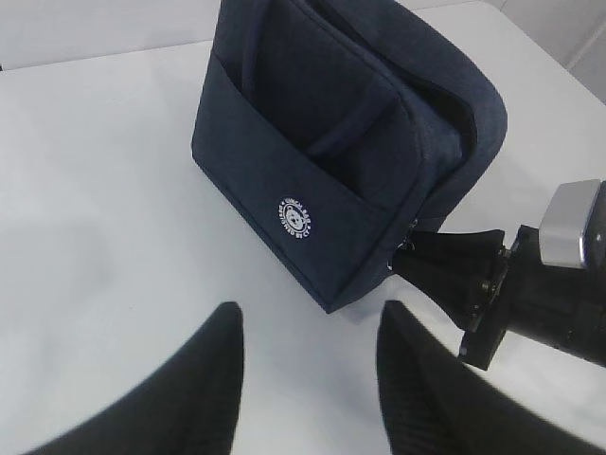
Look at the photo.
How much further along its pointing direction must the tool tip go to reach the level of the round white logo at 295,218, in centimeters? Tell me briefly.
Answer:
23.4 cm more.
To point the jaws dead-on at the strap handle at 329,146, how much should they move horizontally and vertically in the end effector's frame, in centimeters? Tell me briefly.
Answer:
I'd say 1.4 cm right and 0.2 cm up.
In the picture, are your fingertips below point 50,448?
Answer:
No.
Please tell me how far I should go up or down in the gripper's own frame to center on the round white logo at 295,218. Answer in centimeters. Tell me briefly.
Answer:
Shift 6.1 cm down.
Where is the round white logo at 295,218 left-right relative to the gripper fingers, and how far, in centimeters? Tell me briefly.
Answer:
That's 0.9 cm left.
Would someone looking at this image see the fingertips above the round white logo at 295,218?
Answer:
No.
